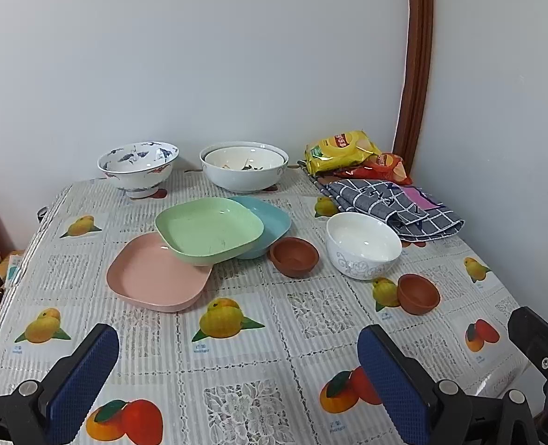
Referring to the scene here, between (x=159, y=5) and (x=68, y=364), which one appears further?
(x=159, y=5)

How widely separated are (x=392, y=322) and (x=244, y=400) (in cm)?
22.0

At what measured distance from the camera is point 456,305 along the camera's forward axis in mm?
381

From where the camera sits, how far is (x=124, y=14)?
45.5cm

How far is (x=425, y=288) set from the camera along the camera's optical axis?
37.9 centimetres

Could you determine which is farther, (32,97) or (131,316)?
(32,97)

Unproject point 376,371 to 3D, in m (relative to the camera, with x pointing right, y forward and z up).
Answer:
(0.040, 0.091, -0.054)

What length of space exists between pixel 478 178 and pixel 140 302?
78.3cm

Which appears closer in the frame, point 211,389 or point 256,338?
point 211,389

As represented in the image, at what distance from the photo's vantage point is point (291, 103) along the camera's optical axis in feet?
2.295

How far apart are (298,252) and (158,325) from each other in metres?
0.228

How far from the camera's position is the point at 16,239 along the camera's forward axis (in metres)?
0.605

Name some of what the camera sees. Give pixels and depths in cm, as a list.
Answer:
- small brown bowls (419, 294): 37.9 cm
- glossy plastic fruit-print tablecloth (244, 368): 27.7 cm
- round white bowl (364, 245): 45.1 cm

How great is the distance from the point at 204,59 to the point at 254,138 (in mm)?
242

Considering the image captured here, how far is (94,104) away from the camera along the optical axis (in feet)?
1.776

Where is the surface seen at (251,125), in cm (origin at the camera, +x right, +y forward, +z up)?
(-5.2, 70.1, 24.6)

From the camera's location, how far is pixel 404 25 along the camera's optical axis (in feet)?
2.126

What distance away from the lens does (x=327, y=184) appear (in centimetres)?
65.4
